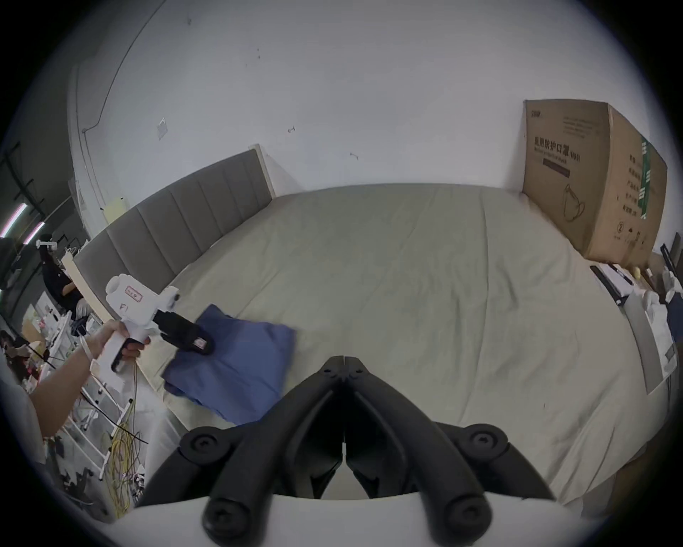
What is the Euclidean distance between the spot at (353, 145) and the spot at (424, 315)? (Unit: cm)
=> 94.4cm
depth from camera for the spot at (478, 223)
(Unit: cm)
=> 52.7cm
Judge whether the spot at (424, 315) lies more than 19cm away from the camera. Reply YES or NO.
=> YES
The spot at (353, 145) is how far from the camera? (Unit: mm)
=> 914mm
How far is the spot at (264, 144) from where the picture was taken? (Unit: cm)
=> 102.4cm
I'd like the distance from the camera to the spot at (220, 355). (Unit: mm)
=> 306mm
